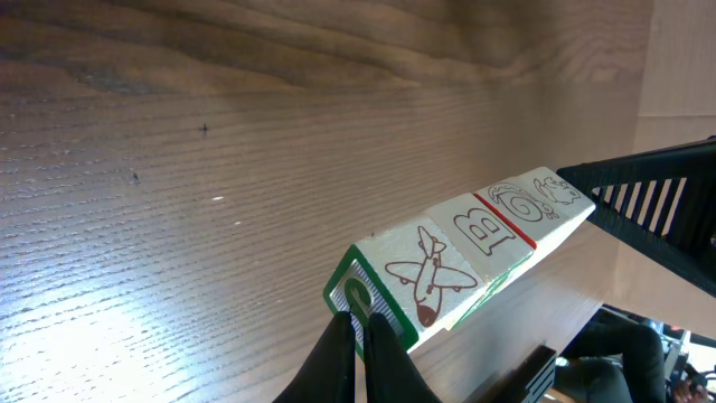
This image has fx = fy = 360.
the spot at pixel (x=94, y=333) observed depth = 16 centimeters
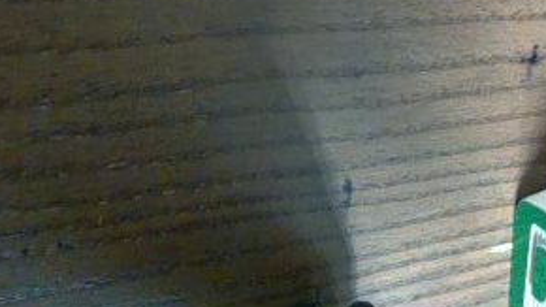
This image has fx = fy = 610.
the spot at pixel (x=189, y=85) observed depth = 8 centimeters
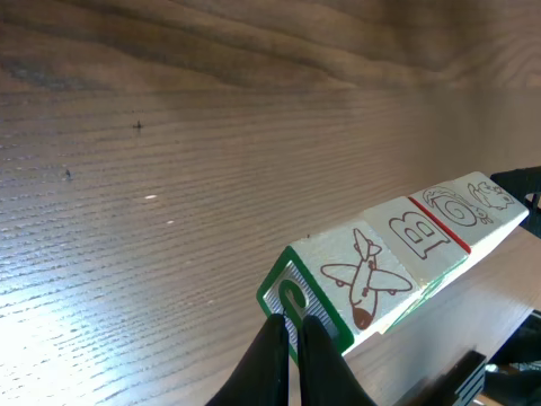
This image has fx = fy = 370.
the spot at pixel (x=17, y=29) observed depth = 15 centimeters
